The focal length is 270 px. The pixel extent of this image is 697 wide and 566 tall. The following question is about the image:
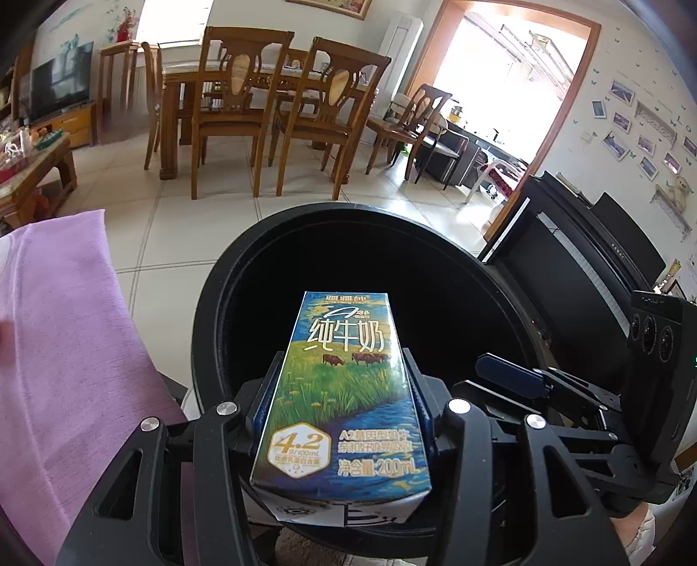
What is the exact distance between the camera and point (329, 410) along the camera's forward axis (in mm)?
78

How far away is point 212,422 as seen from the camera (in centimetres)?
6.5

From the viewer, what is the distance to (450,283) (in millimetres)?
282

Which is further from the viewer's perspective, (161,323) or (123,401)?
(161,323)

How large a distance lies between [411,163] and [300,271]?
2608 millimetres

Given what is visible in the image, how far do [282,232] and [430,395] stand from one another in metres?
0.169

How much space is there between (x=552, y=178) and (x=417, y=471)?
1.895 metres

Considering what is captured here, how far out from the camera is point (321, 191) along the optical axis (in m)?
1.819

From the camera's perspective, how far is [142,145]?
66.69 inches

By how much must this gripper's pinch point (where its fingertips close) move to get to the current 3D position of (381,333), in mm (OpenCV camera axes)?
(17, -17, -19)

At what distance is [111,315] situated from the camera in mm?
122

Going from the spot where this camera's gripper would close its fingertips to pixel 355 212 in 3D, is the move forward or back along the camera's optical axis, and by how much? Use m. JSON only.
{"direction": "forward", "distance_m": 0.118}

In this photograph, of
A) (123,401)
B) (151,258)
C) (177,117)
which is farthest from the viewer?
(177,117)

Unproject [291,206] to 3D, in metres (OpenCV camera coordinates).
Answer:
(-0.320, -0.533, 1.599)

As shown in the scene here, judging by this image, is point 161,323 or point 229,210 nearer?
point 161,323

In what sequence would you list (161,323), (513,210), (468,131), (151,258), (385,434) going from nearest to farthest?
(385,434) → (161,323) → (151,258) → (513,210) → (468,131)

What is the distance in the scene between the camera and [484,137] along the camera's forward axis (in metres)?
2.866

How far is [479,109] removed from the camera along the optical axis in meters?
3.102

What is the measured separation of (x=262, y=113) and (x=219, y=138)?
112.3cm

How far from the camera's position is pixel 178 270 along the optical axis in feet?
3.413

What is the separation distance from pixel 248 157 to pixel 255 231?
2.123 metres

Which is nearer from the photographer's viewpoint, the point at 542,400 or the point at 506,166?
the point at 542,400

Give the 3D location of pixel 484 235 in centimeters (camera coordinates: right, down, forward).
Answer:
(137.2, -54.8, 231.6)

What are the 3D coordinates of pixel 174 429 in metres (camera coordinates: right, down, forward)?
(-0.054, 0.045, 0.066)

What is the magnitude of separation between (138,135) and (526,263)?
377.4 cm

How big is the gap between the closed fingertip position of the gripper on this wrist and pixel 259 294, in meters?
0.096

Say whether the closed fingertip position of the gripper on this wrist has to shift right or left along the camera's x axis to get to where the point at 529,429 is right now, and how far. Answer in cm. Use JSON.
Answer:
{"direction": "right", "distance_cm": 5.6}
